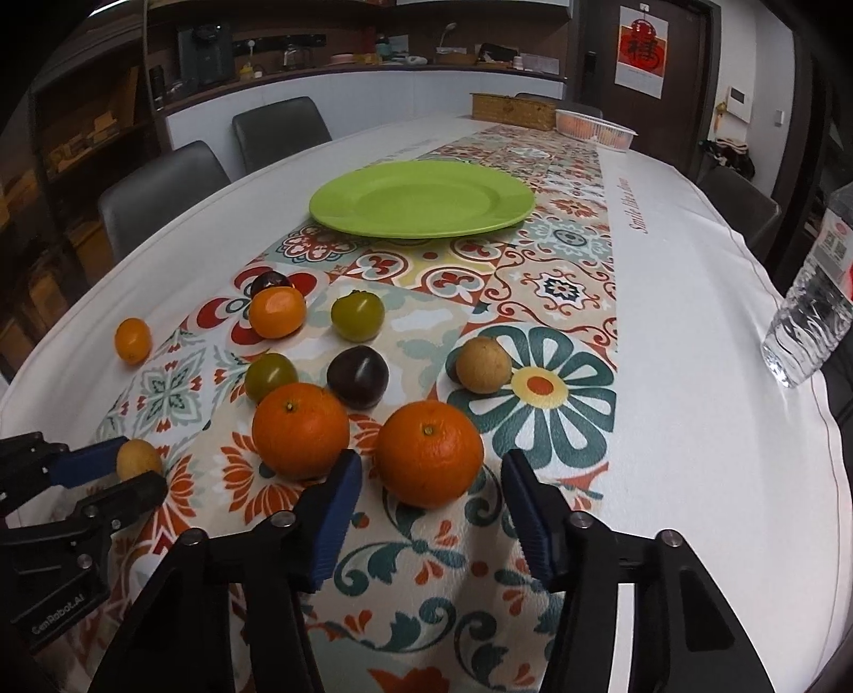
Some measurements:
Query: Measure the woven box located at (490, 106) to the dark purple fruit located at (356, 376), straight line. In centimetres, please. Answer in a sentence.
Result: The distance of the woven box located at (490, 106) from the dark purple fruit located at (356, 376) is about 104.3 centimetres.
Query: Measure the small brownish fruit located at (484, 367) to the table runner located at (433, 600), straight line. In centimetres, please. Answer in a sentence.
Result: The distance of the small brownish fruit located at (484, 367) from the table runner located at (433, 600) is about 9.9 centimetres.
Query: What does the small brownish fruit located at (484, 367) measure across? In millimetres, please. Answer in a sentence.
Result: The small brownish fruit located at (484, 367) has a width of 25 millimetres.
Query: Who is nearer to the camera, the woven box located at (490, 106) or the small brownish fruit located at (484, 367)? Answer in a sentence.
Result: In the comparison between the woven box located at (490, 106) and the small brownish fruit located at (484, 367), the closer to the camera is the small brownish fruit.
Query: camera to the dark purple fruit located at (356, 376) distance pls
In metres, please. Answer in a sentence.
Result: In this image, the depth of the dark purple fruit located at (356, 376) is roughly 0.139 metres.
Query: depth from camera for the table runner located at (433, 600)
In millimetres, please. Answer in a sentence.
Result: Looking through the camera, the table runner located at (433, 600) is about 98 millimetres away.
